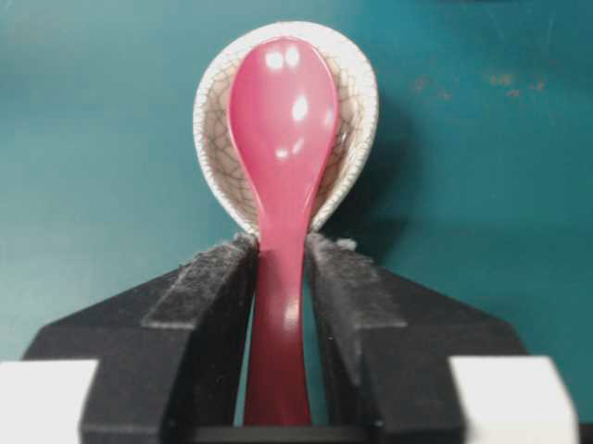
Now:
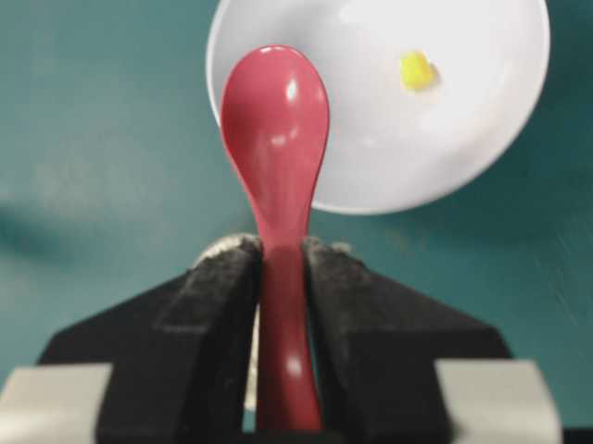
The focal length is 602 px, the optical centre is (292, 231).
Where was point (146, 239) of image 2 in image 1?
[143, 68]
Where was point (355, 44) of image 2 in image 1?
out of view
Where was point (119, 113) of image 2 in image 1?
out of view
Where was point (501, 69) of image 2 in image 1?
out of view
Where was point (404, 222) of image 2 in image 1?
[510, 63]
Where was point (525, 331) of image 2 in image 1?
out of view
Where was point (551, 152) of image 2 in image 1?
out of view
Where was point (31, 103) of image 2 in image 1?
out of view
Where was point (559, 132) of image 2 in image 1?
out of view
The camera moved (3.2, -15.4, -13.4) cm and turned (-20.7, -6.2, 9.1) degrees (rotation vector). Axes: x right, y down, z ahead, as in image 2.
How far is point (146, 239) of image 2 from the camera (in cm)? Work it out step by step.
Same point in image 1: (143, 68)
Lens distortion: small
With the camera's turn undone = (143, 68) rotated by (20.7, 6.2, -9.1) degrees = (145, -168)
Shift in y = -168 - 239 = -407 px
Pixels from centre = -168 - 231 = -399 px
Depth = (focal length × move down - pixels from centre × move ahead) / shift = (602 × (-15.4) - (-399) × (-13.4)) / (-407) = (-9270.8 - 5346.6) / (-407) = -14617.4 / (-407) = 35.9 cm
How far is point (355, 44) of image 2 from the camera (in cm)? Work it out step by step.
Same point in image 1: out of view, so can't triangulate
Estimated depth ≈ 32.5 cm
